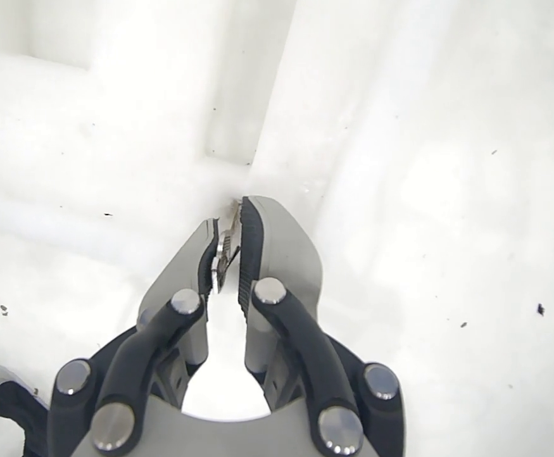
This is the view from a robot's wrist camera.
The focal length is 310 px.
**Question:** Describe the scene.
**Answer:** A grey and black two-fingered gripper reaches over a bright white surface with shallow recesses and a few dark specks. A small, shiny metallic object is between its fingertips. Part of something black and pale shows at the lower left edge.

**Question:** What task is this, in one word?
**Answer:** Grasping

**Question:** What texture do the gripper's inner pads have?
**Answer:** The black inner pads have fine ridges.

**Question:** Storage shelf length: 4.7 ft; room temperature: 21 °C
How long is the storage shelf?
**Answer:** 4.7 ft

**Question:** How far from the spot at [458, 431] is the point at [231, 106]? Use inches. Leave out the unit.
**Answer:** 10.6

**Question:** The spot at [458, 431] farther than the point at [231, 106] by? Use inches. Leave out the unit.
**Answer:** 4.0

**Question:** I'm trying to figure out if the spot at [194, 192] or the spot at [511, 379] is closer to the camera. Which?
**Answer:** spot at [194, 192]

